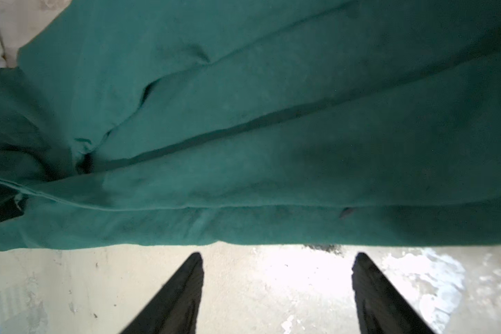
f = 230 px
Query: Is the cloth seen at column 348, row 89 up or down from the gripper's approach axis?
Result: up
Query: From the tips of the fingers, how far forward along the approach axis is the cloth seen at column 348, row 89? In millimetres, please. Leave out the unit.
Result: 59
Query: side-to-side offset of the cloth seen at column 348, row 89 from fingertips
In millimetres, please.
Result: 39 to the right
